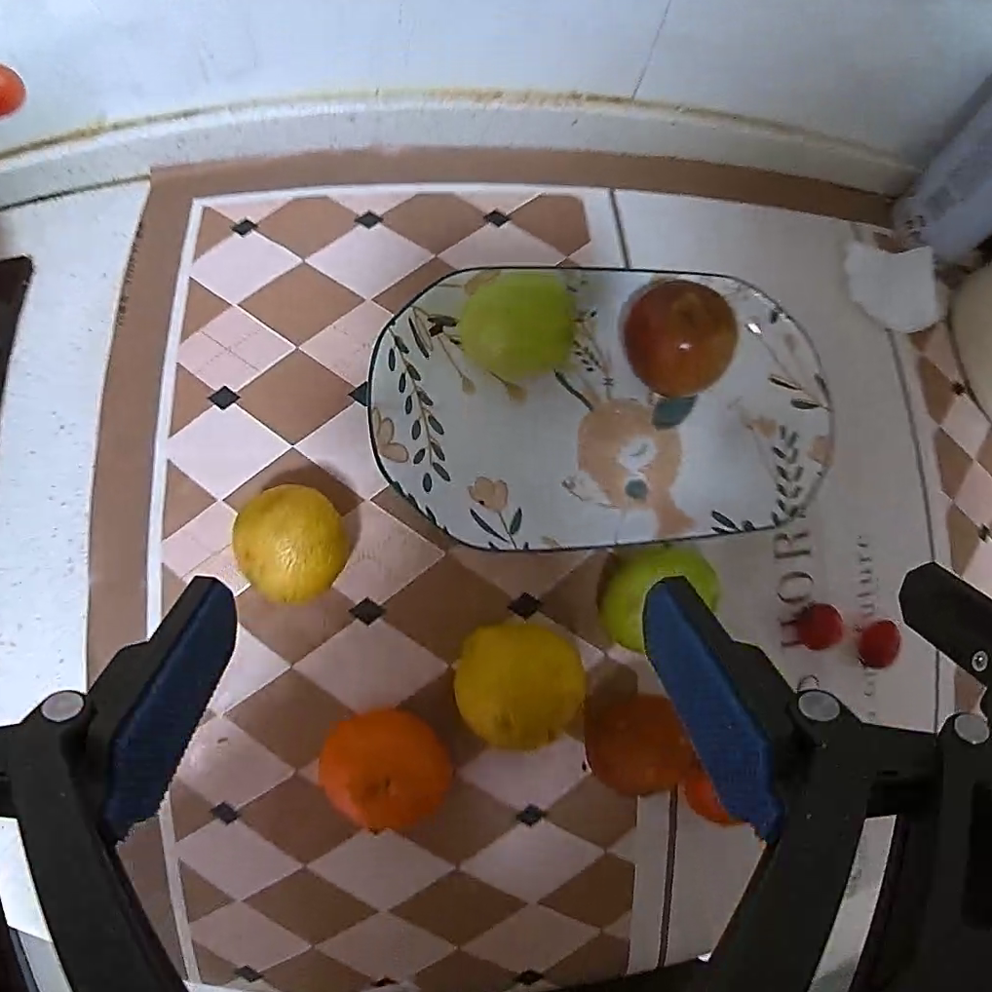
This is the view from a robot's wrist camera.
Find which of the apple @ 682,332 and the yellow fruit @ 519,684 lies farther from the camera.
The apple.

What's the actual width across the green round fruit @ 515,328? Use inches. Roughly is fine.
2 inches.

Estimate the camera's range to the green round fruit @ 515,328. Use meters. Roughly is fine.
0.29 meters.

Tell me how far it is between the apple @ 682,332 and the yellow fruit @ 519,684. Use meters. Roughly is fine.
0.19 meters.

